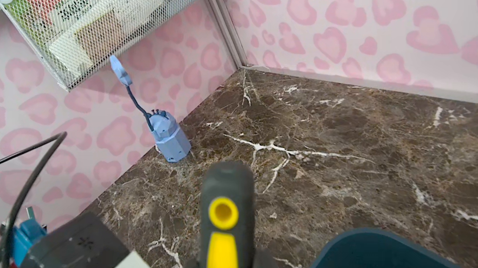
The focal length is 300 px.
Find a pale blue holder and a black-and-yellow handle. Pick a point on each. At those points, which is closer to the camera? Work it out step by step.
Pale blue holder: pixel (172, 140), depth ~ 59.8 cm
Black-and-yellow handle: pixel (228, 181), depth ~ 8.6 cm
Compare the depths: 8.6 < 59.8
Closer to the camera: black-and-yellow handle
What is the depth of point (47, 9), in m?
0.49
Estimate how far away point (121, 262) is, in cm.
11.1
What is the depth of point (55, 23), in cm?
50.0
